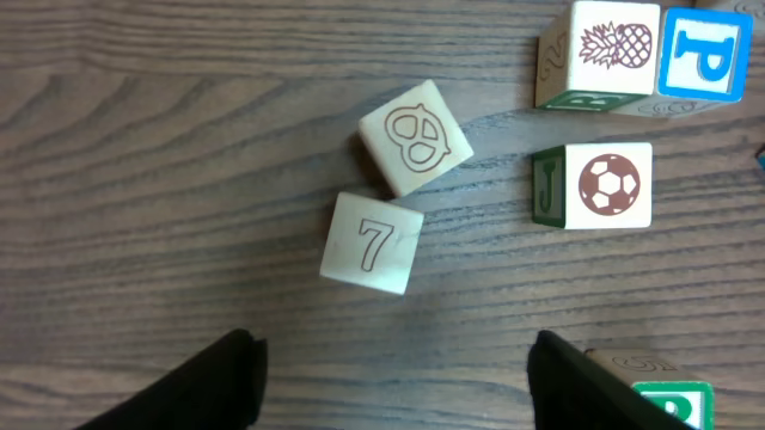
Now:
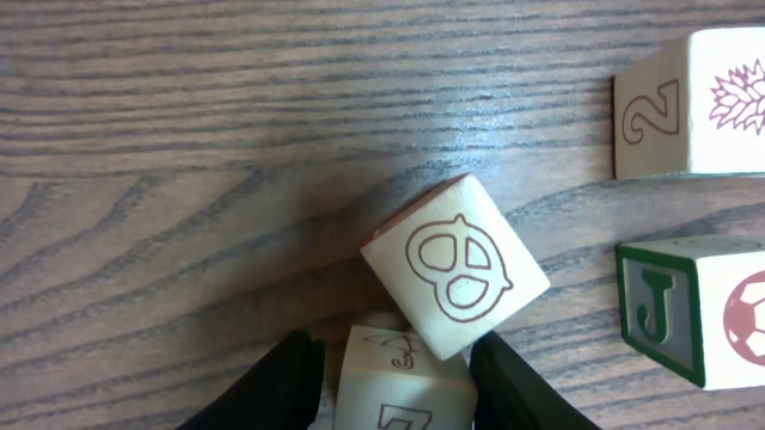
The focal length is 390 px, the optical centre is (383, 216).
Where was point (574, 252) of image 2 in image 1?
[502, 157]
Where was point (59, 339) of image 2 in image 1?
[135, 190]
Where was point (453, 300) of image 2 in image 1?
[412, 157]
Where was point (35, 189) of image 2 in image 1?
[127, 81]
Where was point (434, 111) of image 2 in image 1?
[414, 50]
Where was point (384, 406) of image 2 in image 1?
[363, 220]
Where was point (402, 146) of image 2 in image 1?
[389, 72]
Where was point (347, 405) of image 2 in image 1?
[339, 217]
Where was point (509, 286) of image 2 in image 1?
[448, 151]
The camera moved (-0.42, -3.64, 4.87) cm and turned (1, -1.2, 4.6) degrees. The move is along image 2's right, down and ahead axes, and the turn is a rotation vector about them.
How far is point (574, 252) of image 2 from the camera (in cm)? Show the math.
Same point in image 1: (502, 157)
Lens distortion: small
Without the rotation = (502, 157) rotated by (-1, 1.2, -4.6) degrees = (506, 154)
Shift in y = 154 - 252 = -98 px
Pixels from centre = 154 - 216 = -62 px
Depth = (focal length * move down - pixels from centre * move ahead) / shift = (390 * (-3.64) - (-62) * 4.87) / (-98) = (-1419.6 - (-301.94)) / (-98) = -1117.66 / (-98) = 11.4 cm
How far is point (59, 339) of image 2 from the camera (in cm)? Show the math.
Same point in image 1: (135, 190)
Lens distortion: small
Without the rotation = (135, 190) rotated by (-1, 1.2, -4.6) degrees = (145, 216)
Shift in y = 216 - 339 = -123 px
Pixels from centre = 216 - 216 = 0 px
Depth = (focal length * move down - pixels from centre * move ahead) / shift = (390 * (-3.64) - 0 * 4.87) / (-123) = (-1419.6 - 0) / (-123) = -1419.6 / (-123) = 11.5 cm
